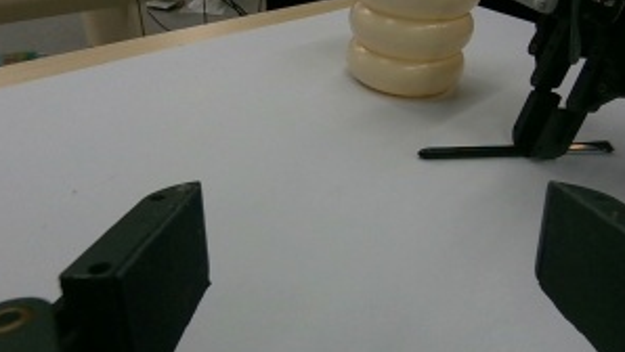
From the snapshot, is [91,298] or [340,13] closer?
[91,298]

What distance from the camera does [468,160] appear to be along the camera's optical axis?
31.4cm

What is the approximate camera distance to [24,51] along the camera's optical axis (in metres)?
2.09

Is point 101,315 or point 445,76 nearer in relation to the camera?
point 101,315

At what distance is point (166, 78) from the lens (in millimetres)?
393

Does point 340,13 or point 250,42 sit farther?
point 340,13

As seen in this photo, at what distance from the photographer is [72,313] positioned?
6.8cm

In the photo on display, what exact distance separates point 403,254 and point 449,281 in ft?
0.09

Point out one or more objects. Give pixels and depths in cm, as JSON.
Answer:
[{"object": "black pen", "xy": [481, 151], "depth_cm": 31.4}]

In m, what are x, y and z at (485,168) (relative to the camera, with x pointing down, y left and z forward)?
(-0.005, -0.118, 0.305)

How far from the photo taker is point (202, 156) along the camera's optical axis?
0.30 m

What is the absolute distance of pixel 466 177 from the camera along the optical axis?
297 millimetres

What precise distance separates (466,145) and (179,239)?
0.28 m

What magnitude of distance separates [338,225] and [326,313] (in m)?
0.06

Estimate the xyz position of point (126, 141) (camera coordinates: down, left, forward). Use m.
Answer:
(-0.023, 0.124, 0.312)

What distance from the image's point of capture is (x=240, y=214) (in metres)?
0.26

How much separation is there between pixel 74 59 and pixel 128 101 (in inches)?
6.26

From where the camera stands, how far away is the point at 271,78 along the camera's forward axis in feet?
1.32
